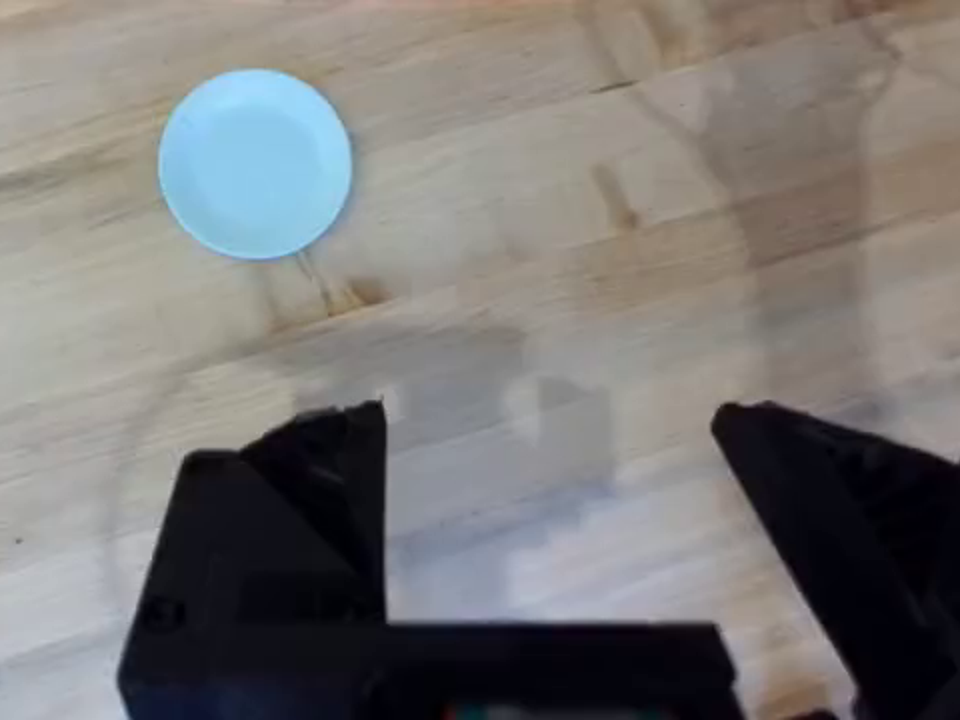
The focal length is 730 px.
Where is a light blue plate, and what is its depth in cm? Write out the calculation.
Location: (255, 165)
Opposite edges: (159, 165), (351, 165)
Span in the image = 351 − 159 = 192 px
Actual span ≈ 11.4 cm
Distance from the camera = focal length × actual span ÷ span in the image = 730 × 11.4 ÷ 192 = 43.3 cm
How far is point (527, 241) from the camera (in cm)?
45.2
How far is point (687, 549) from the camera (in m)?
0.45
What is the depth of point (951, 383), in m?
0.46
